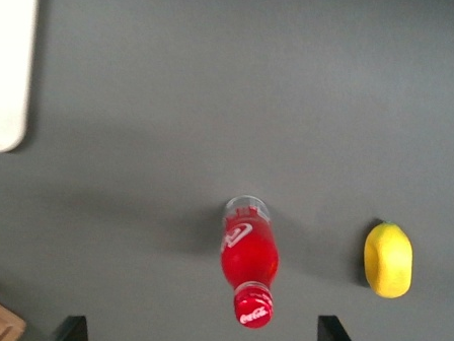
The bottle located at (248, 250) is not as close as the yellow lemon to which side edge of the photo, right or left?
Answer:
right
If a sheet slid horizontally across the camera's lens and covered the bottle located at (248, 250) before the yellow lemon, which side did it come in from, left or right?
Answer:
left
